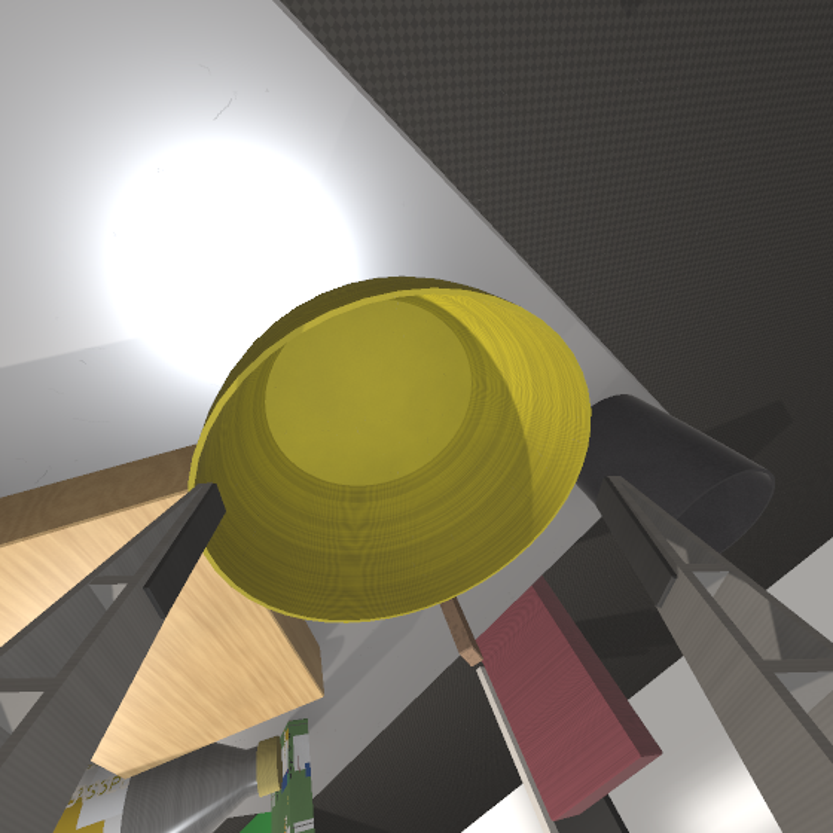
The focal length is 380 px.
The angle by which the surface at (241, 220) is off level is 0 degrees.
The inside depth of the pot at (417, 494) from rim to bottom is 2.6 in.
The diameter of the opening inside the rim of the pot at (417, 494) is 5.3 in.
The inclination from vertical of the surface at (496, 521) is 7 degrees.
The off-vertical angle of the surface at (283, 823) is 0 degrees.
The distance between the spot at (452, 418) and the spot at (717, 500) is 6.4 in.
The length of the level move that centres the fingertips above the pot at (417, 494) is 1.0 in.
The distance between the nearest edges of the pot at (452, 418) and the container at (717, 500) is 2.3 in.
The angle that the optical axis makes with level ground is 54 degrees.
